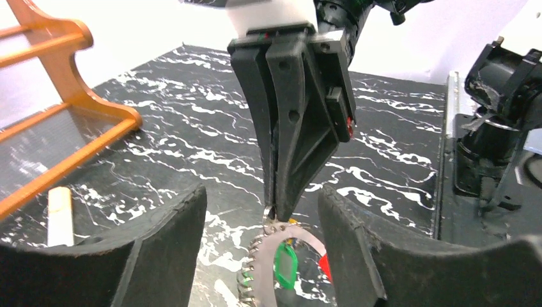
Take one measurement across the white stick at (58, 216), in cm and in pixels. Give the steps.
Real size ~ 2.6 cm
Opposite edges: (48, 217), (71, 216)
Apparent size = sqrt((71 - 48)**2 + (217 - 216)**2) = 23 px
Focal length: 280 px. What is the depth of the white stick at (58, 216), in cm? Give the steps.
Depth = focal length * real size / apparent size = 280 * 2.6 / 23 = 31.7 cm
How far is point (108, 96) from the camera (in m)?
0.581
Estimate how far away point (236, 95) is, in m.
0.565
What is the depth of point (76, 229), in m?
0.320
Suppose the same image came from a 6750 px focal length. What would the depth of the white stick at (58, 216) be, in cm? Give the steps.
Depth = focal length * real size / apparent size = 6750 * 2.6 / 23 = 763.0 cm
